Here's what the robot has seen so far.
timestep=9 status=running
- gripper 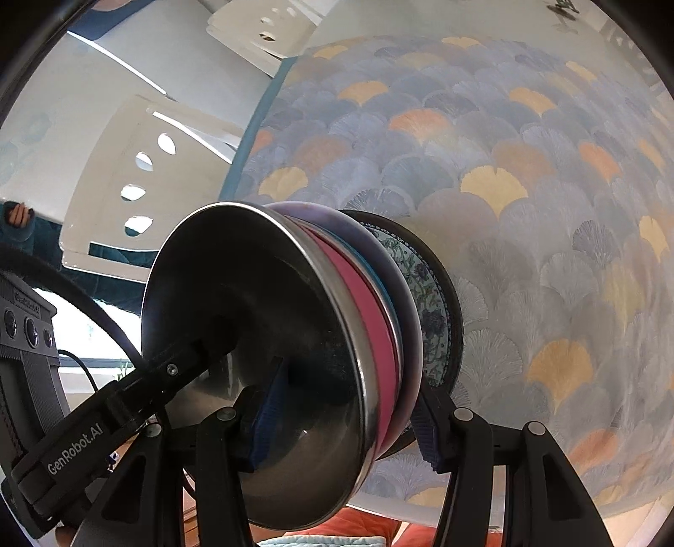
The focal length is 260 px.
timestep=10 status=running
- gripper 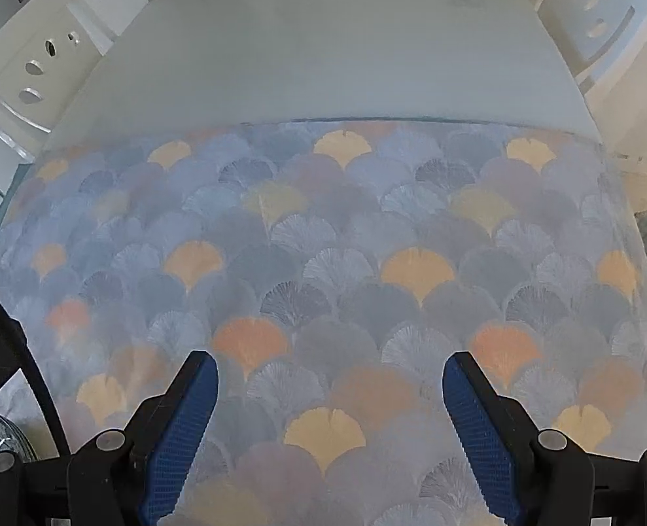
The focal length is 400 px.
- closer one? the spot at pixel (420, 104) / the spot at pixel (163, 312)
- The spot at pixel (163, 312).
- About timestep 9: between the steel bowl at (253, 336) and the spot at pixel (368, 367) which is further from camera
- The steel bowl at (253, 336).
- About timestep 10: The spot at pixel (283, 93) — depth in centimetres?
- 45.0 centimetres.
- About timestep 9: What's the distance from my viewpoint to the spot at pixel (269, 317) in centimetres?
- 12.5 centimetres.
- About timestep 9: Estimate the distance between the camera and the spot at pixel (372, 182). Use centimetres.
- 19.7 centimetres.
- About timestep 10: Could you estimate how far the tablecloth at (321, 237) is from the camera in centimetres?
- 34.6 centimetres.
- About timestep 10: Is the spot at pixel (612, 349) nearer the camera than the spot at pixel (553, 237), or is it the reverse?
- The spot at pixel (612, 349).
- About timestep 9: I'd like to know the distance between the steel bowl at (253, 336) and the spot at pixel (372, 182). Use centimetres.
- 15.1 centimetres.
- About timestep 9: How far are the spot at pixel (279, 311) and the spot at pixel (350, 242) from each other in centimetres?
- 4.9 centimetres.
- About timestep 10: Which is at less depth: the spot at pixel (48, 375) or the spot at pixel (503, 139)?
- The spot at pixel (48, 375).
